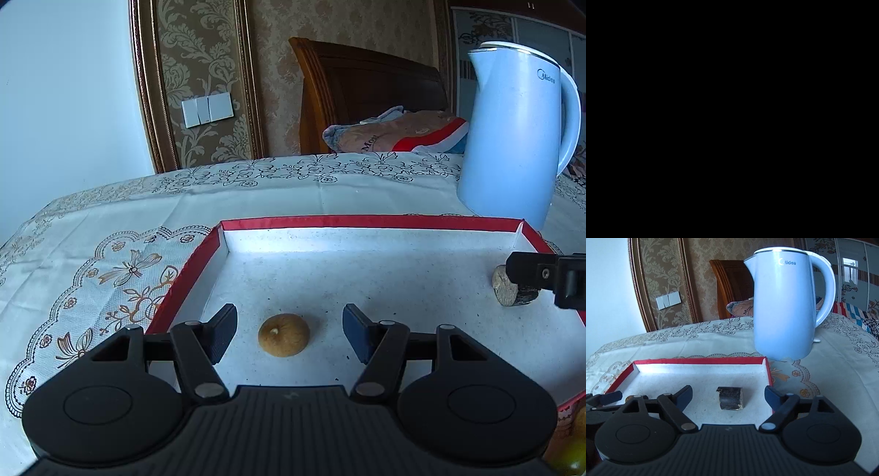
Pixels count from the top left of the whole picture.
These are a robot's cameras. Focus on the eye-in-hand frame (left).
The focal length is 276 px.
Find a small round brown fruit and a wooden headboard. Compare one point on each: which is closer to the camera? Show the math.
Small round brown fruit: at (284, 334), depth ≈ 15.7 cm
Wooden headboard: at (366, 84), depth ≈ 117.5 cm
Depths: 15.7 < 117.5
Closer: small round brown fruit
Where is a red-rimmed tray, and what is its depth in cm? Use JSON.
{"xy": [366, 221], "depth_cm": 23.8}
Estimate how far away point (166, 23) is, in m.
0.557
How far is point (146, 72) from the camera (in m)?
0.591
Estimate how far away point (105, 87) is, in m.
0.569
